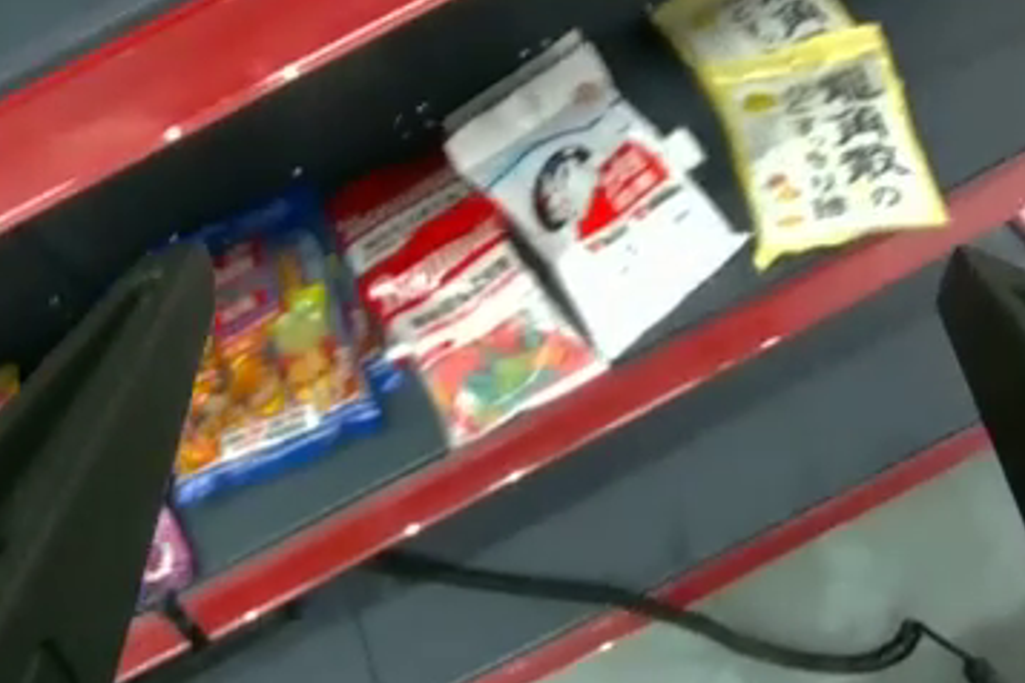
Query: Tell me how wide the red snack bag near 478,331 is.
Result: Probably around 0.113 meters.
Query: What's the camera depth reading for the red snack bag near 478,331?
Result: Looks like 0.693 meters.
